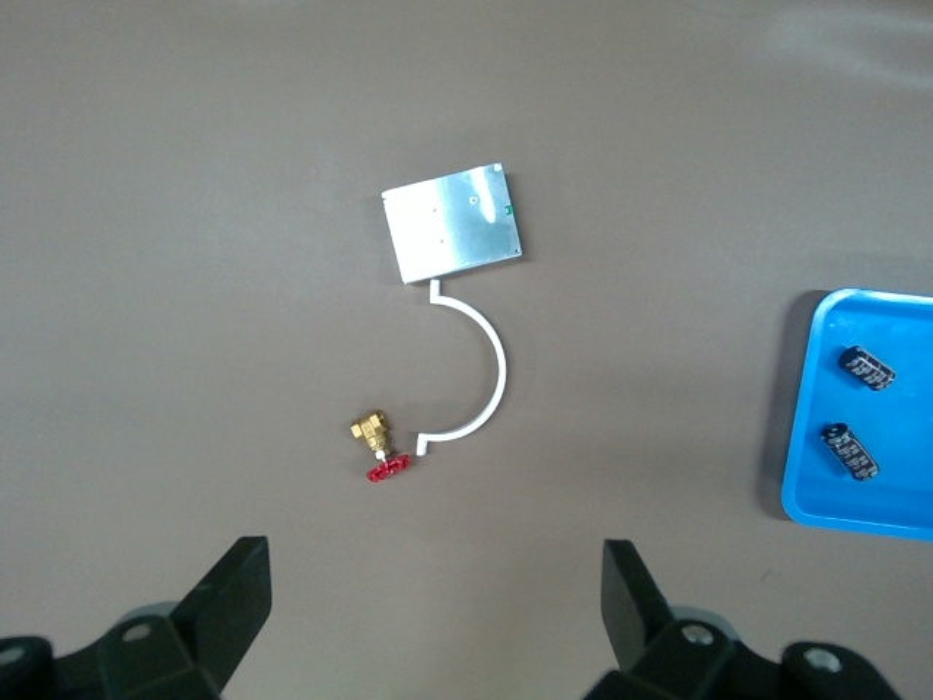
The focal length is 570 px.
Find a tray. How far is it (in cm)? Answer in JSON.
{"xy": [882, 321], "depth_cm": 61.9}
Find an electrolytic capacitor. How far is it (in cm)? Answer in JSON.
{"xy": [837, 436], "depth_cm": 61.1}
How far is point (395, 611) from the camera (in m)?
0.682
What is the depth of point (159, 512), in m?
0.681
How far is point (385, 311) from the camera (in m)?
0.645
